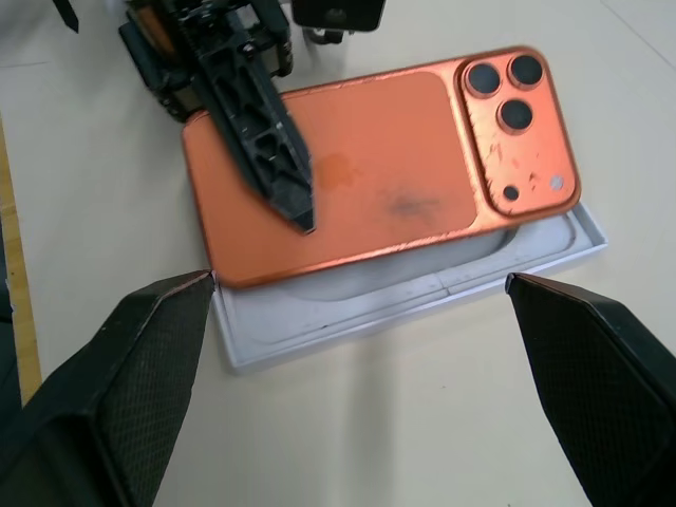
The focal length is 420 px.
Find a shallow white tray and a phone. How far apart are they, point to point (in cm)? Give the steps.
Shallow white tray: pixel (421, 290), depth ≈ 19.1 cm
Phone: pixel (358, 160), depth ≈ 17.2 cm
Offset in the image plane ≈ 6.4 cm
Depth offset = 19.1 - 17.2 = 1.9 cm
Straight-line distance = √(offset in the image plane² + depth offset²) = √(6.4² + 1.9²) = 6.7 cm
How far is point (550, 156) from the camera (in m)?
0.18
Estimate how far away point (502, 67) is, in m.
0.18
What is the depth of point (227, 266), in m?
0.16
